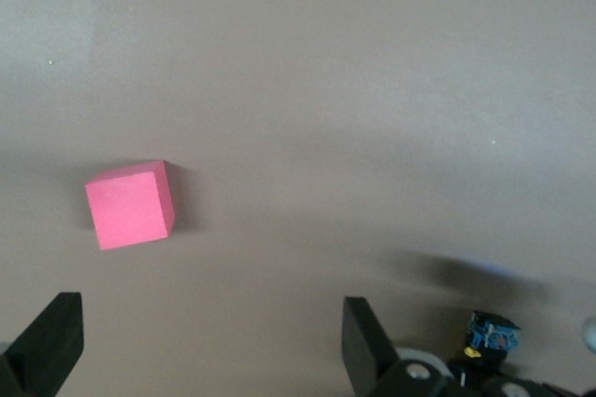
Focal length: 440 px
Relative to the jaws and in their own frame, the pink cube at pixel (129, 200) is 8.4cm left, 0.5cm up and 20.9cm forward.
